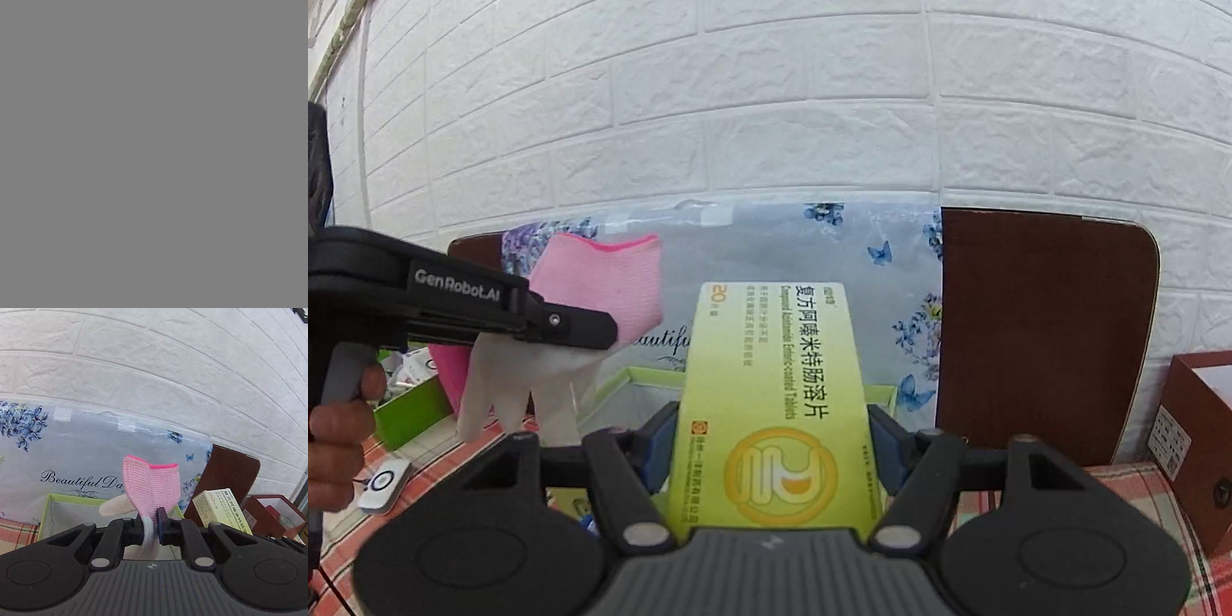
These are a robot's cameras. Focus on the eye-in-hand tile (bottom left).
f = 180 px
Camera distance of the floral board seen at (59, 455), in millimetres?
About 266 millimetres
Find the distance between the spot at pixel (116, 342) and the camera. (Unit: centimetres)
About 23.2 centimetres
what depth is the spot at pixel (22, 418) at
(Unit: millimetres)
About 218 millimetres
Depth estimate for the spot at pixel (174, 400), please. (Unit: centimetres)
About 31.0 centimetres
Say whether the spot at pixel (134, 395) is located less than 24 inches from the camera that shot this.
Yep
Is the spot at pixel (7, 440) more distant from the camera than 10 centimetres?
Yep
